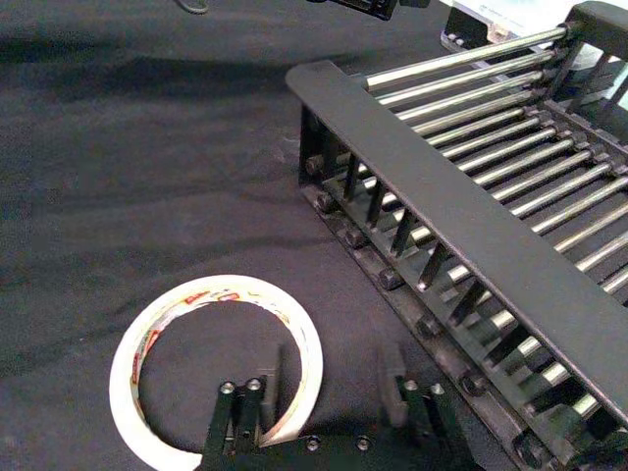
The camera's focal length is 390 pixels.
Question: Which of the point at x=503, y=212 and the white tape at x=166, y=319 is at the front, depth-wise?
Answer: The point at x=503, y=212.

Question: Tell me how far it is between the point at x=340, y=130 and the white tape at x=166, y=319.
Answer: 12.4 cm.

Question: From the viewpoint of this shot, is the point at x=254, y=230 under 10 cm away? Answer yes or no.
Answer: No.

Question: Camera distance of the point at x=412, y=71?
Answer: 22.2 cm.

